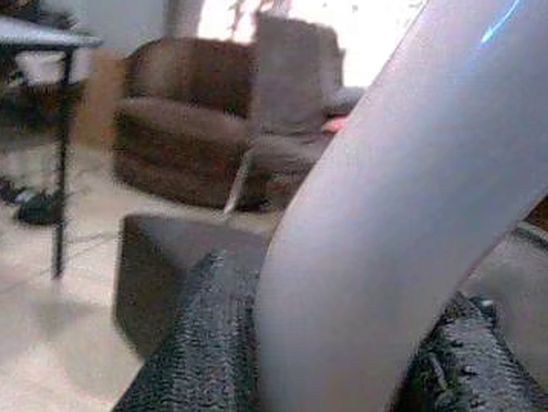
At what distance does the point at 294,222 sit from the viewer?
75 mm

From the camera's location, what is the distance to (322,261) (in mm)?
70

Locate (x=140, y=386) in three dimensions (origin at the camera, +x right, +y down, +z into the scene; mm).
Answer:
(-14, 19, 64)

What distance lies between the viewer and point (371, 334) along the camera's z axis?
69 mm

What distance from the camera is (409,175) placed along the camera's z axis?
6.7 cm

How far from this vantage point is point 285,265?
0.242 ft

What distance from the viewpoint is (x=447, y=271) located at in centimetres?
6.8

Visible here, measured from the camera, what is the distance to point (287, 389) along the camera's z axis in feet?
0.238

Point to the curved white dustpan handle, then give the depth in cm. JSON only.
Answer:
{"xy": [429, 228], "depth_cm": 6.7}

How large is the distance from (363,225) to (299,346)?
0.053 feet

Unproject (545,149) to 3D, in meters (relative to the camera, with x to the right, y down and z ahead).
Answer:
(0.028, -0.006, 0.066)

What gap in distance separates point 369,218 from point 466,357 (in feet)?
0.061

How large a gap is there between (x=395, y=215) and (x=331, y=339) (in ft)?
0.052

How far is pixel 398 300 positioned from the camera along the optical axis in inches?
2.68
